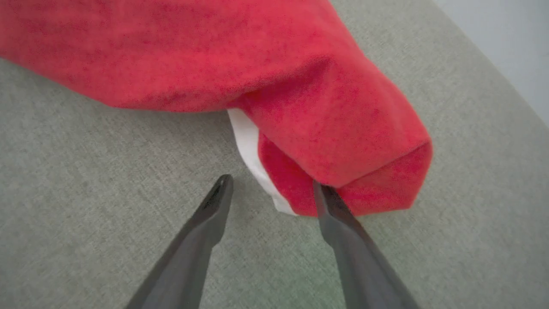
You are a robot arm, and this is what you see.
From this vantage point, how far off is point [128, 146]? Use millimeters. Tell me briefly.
105 millimetres or so.
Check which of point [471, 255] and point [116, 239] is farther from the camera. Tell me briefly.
Point [471, 255] is more distant.
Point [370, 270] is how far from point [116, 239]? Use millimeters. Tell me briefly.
Looks like 108 millimetres.
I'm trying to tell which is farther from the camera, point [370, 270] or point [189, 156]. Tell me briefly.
Point [189, 156] is the farther one.
